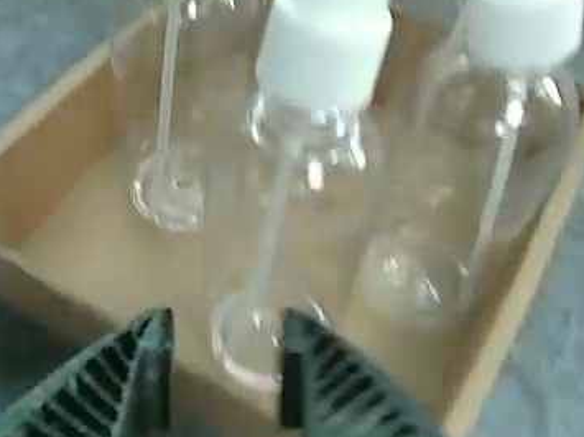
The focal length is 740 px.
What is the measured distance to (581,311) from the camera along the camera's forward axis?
25.0cm

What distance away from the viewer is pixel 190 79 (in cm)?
20.4

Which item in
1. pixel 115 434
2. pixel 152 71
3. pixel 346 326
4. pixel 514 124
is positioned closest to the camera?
pixel 115 434

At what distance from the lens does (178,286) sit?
23.8cm

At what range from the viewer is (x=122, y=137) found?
0.271 metres

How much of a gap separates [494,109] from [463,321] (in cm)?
8.6

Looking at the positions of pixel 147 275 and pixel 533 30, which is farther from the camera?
pixel 147 275

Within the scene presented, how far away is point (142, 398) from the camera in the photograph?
0.106 metres

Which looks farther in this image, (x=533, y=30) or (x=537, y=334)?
(x=537, y=334)

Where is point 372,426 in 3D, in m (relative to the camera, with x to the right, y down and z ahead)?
(0.011, 0.028, 0.100)

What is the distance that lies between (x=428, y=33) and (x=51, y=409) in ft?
0.730

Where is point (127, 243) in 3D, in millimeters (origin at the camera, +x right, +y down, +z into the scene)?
(-55, 9, 246)

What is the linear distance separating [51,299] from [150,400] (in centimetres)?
10.5

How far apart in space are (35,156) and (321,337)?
144 mm

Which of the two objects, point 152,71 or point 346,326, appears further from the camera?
point 346,326

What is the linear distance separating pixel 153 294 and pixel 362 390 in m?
0.136

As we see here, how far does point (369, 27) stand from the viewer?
133mm

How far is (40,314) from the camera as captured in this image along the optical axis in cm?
21.8

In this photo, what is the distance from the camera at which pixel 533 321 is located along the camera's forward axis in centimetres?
24.6

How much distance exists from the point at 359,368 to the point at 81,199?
0.549ft

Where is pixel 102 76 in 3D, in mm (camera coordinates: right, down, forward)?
(-63, -47, 242)

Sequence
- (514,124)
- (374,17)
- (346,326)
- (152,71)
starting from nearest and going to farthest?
(374,17) < (514,124) < (152,71) < (346,326)

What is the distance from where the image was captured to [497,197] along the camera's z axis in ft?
0.633
